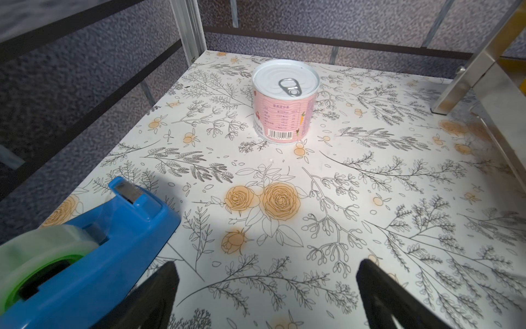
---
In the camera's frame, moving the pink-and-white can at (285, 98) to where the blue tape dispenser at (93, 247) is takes 13.1 centimetres left, 11.0 centimetres down and 6.0 centimetres back.
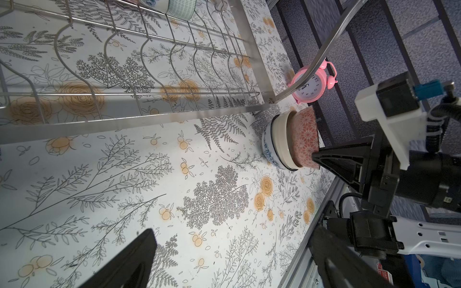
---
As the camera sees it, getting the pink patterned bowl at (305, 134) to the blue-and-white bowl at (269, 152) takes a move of 5.0 centimetres left, 3.1 centimetres down and 4.6 centimetres forward.
